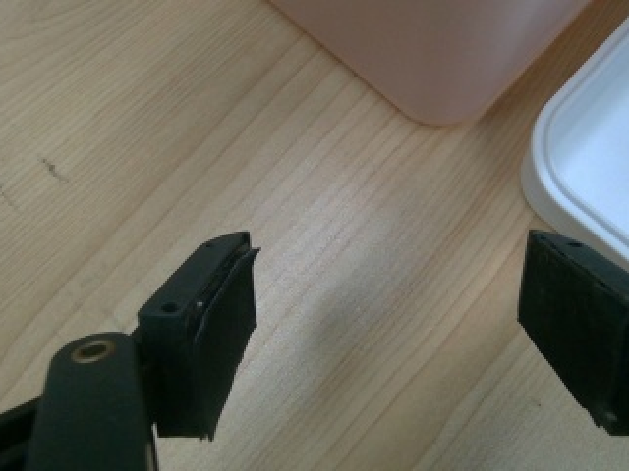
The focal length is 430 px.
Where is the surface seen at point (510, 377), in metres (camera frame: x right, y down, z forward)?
(0.068, 0.049, 0.142)

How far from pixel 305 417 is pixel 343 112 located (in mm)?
116

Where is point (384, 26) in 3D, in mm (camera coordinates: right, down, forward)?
(23, -68, 137)

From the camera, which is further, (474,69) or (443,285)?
(443,285)

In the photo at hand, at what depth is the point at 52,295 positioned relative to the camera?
169 millimetres

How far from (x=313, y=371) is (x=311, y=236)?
0.049m

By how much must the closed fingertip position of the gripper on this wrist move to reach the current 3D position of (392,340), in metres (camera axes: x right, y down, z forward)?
(0.010, 0.031, 0.038)

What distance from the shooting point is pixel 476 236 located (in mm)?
154

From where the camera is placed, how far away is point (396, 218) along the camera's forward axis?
0.159 meters

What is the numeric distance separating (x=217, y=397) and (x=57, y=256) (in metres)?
0.127

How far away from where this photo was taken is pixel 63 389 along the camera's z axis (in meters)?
0.059

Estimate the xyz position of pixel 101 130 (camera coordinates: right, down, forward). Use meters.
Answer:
(-0.089, -0.044, 0.183)

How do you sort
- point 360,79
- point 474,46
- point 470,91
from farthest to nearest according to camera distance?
point 360,79 > point 470,91 > point 474,46

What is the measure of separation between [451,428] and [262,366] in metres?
0.069

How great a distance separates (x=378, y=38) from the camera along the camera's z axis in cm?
14.3

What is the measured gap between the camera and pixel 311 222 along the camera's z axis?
0.534 feet

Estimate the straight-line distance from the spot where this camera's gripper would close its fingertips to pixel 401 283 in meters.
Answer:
0.046

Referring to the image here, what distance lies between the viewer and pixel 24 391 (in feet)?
0.533

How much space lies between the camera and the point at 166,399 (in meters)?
0.071

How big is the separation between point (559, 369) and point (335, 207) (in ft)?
0.320

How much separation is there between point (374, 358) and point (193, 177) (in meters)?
0.099

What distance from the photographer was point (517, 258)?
151mm

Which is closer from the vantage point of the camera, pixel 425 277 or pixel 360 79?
pixel 425 277

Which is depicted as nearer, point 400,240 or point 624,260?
point 624,260

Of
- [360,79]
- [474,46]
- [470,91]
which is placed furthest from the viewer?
[360,79]

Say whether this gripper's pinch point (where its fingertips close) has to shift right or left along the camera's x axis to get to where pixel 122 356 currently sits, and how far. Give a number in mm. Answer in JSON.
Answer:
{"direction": "left", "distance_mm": 47}

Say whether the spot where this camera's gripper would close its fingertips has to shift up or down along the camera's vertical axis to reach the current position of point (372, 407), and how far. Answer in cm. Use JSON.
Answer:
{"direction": "down", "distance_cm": 5.3}
